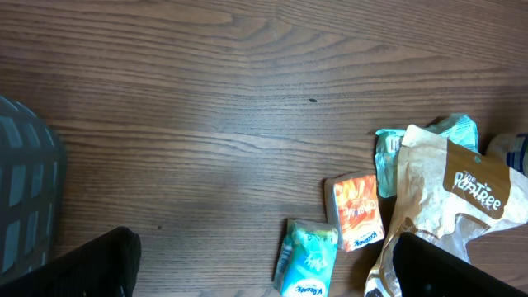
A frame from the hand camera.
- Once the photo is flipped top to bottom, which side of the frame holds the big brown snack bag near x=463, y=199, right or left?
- Right
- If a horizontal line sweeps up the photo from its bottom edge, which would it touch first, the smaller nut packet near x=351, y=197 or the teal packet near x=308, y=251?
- The teal packet
